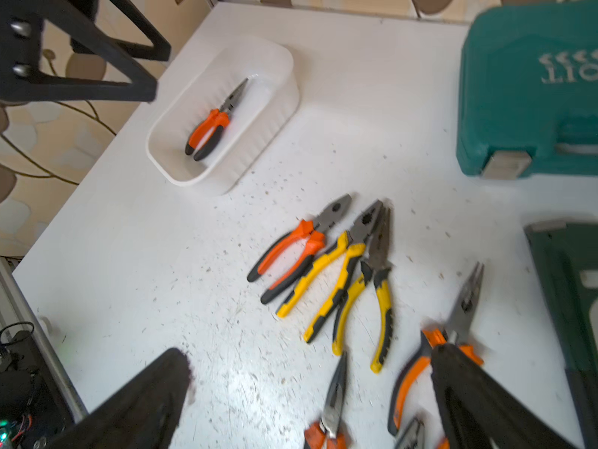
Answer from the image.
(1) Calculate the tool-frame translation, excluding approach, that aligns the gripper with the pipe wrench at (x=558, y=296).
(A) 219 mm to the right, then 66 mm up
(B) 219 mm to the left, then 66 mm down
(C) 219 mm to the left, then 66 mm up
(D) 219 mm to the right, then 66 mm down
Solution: D
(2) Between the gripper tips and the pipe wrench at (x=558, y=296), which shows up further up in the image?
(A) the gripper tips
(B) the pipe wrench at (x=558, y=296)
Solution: B
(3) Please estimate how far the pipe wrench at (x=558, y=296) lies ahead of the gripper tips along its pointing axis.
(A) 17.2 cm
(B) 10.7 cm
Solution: B
